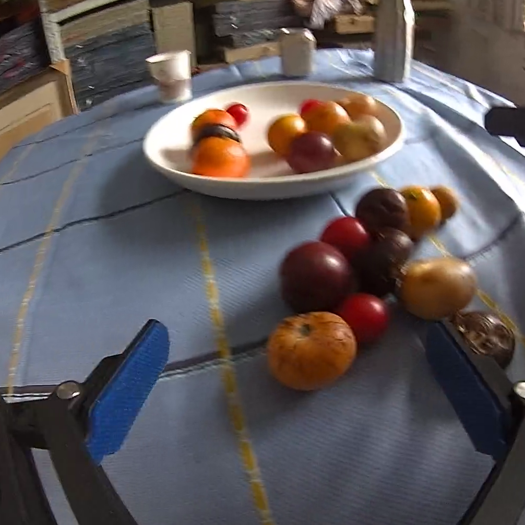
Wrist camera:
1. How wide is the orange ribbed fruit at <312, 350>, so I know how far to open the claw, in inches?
1.6 inches
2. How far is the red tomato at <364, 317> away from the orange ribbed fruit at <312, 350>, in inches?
1.4 inches
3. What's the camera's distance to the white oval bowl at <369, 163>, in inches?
8.9 inches
